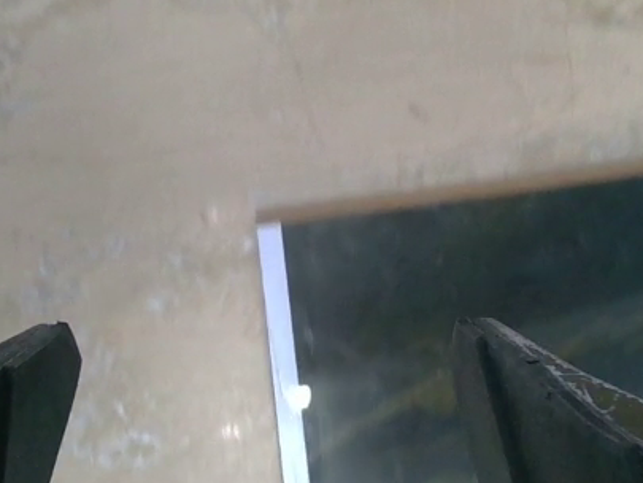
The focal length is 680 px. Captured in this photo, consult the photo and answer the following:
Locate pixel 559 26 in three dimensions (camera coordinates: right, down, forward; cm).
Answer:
(12.1, -10.9, 34.5)

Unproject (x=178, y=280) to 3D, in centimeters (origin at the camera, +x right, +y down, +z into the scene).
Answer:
(-7.3, 2.0, 34.6)

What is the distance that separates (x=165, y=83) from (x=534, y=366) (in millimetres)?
296

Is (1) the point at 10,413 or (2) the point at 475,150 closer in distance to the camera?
(1) the point at 10,413

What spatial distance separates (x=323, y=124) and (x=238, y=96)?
4.8 cm

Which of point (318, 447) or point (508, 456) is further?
point (318, 447)

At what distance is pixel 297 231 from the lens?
0.342m

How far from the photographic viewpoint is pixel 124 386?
0.341 metres

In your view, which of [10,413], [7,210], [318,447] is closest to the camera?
[10,413]

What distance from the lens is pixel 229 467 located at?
13.03 inches

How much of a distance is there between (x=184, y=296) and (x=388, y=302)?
0.102 meters

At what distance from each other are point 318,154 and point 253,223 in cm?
4.8

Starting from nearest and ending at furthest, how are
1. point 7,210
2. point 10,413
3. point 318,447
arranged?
point 10,413, point 318,447, point 7,210

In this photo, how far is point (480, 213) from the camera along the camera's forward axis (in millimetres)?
334

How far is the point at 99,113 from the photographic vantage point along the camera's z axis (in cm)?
36.3

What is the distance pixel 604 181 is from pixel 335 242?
0.132 metres

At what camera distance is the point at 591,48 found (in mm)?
342

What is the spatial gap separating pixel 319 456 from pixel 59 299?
0.155 meters

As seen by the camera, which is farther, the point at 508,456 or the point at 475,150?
the point at 475,150

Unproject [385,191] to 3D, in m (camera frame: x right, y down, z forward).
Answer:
(0.031, -0.025, 0.343)

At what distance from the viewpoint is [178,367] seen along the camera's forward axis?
0.340 meters

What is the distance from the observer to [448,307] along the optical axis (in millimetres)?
330

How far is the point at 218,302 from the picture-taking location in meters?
0.343
